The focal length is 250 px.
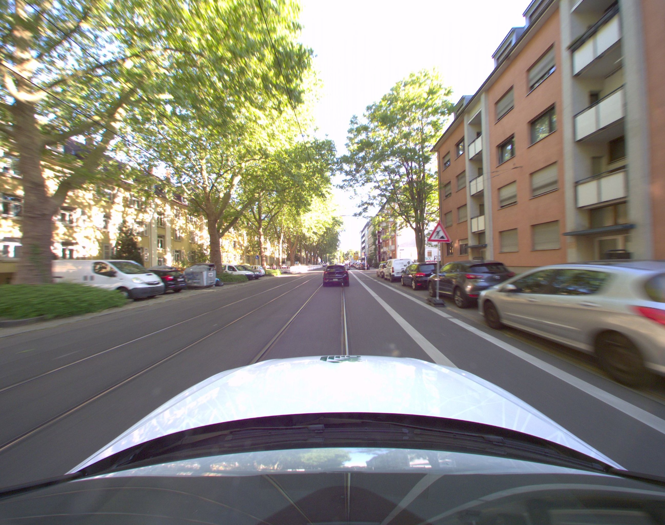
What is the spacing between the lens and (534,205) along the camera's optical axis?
13.6m

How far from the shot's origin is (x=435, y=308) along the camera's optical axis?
816cm

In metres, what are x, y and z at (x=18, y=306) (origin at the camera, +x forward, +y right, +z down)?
(7.41, -9.48, 1.35)

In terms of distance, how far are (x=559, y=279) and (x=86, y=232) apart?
3177cm

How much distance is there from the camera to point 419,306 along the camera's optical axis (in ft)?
27.8

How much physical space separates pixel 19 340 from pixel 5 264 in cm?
1851

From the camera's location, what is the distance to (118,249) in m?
22.8

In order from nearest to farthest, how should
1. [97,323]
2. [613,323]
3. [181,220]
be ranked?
[613,323] → [97,323] → [181,220]

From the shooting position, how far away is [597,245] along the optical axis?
10.7 meters

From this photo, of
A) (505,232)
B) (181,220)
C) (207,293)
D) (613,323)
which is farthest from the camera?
(181,220)

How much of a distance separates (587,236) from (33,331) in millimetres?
19765

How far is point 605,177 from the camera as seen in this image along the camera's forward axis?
9771 millimetres

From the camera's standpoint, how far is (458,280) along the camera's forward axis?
26.9 feet

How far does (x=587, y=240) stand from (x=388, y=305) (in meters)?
9.77

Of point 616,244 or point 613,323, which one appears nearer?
point 613,323

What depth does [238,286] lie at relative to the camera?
19.4m

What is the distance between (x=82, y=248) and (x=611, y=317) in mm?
31753

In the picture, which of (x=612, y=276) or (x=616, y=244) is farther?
(x=616, y=244)

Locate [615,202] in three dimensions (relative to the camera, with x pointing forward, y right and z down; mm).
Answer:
(9854, 11036, -2297)

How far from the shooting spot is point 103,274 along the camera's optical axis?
11.2 meters

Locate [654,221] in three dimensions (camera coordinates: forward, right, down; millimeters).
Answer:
(8461, 10801, -1329)

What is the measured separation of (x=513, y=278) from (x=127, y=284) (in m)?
14.4

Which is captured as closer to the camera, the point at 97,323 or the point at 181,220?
the point at 97,323
